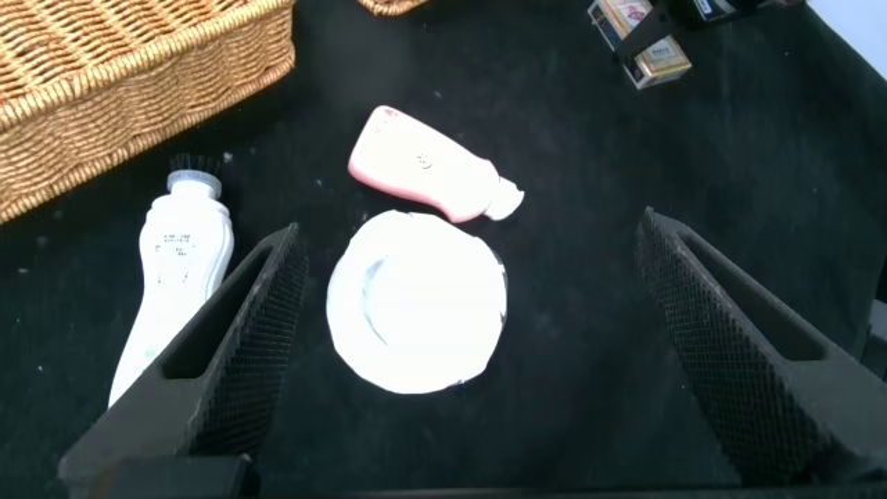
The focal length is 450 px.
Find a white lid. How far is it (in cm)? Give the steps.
Location: (506, 200)
Endpoints: (496, 219), (514, 183)
Apparent span = sqrt((514 - 496)^2 + (219 - 183)^2) = 40 px
Physical span: about 2.8 cm
Distance from the camera = focal length * physical span / apparent span = 450 * 2.8 / 40 = 31.5 cm
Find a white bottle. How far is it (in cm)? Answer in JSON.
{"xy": [186, 241], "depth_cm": 21.5}
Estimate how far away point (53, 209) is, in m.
0.235
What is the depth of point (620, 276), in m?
0.333
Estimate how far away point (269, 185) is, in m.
0.276
